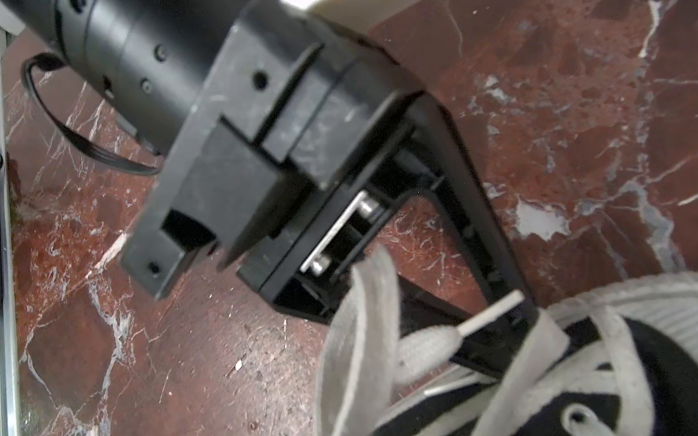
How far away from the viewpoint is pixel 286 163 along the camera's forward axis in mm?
76

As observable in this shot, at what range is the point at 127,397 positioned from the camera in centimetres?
23.5

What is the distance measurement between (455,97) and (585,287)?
4.03 inches

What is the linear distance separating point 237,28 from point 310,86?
1.5 centimetres

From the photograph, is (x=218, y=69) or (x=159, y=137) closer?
(x=218, y=69)

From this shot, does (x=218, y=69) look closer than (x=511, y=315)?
Yes

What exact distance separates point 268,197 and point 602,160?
0.157 metres

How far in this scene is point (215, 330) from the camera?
0.737 feet

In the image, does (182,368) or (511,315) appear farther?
(182,368)

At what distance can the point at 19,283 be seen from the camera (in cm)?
31.8

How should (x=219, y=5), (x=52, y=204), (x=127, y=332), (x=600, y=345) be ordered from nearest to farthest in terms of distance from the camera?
(x=219, y=5)
(x=600, y=345)
(x=127, y=332)
(x=52, y=204)

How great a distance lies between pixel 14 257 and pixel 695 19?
0.471 metres

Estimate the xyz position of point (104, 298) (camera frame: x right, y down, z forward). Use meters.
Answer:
(-0.172, 0.053, 0.271)

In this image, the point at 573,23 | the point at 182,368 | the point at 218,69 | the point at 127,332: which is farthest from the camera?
the point at 127,332

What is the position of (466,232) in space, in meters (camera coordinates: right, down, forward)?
(0.029, 0.004, 0.105)

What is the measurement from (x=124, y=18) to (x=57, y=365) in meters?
0.269

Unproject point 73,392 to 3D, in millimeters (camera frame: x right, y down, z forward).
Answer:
(-184, 109, 253)

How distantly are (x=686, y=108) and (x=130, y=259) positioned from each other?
0.668 ft

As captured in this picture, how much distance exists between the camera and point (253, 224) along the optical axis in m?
0.078

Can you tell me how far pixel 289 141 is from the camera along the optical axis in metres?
0.072

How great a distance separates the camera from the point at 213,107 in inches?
2.81

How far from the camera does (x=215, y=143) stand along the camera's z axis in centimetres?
7.3

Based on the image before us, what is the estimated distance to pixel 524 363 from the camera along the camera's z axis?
114 mm
